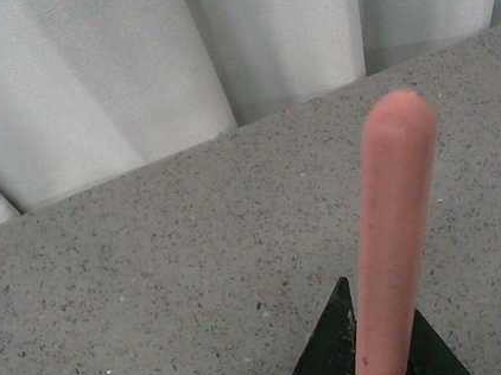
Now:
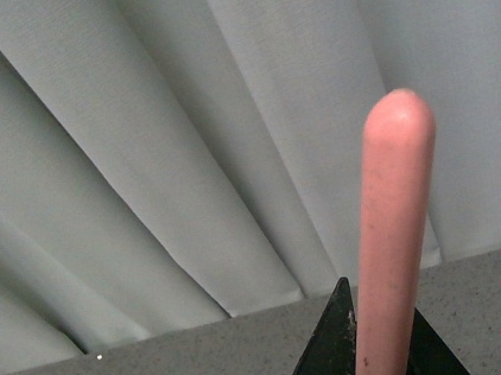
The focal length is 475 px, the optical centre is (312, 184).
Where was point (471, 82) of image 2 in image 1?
out of view
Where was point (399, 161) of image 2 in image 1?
moved
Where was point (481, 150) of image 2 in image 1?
out of view
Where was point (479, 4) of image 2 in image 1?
out of view
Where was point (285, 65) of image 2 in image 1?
out of view
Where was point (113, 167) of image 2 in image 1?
out of view
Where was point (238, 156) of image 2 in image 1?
out of view
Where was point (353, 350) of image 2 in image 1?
on the gripper
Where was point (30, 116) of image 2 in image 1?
out of view
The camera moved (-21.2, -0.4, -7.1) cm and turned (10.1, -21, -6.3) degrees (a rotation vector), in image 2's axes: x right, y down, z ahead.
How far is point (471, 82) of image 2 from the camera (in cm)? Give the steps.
Same point in image 1: out of view, so can't triangulate
Depth: about 34.1 cm
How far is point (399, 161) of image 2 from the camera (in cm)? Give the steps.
Same point in image 1: it moved, so can't triangulate
Depth: about 5.6 cm
